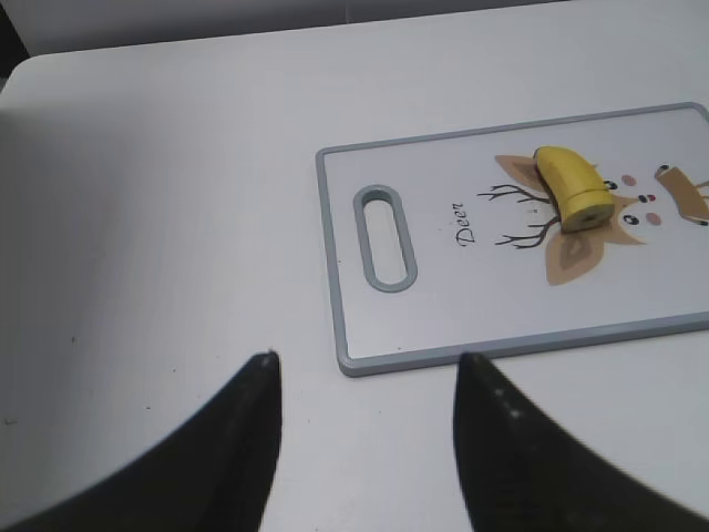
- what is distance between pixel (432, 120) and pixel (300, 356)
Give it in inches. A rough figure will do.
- About 10 in
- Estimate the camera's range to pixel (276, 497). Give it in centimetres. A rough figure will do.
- About 31 cm
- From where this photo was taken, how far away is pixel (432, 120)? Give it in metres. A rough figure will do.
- About 0.51 m
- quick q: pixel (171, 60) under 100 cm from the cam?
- Yes
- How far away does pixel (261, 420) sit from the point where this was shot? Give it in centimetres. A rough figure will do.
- About 10 cm
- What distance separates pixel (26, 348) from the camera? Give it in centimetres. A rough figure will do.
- About 38 cm
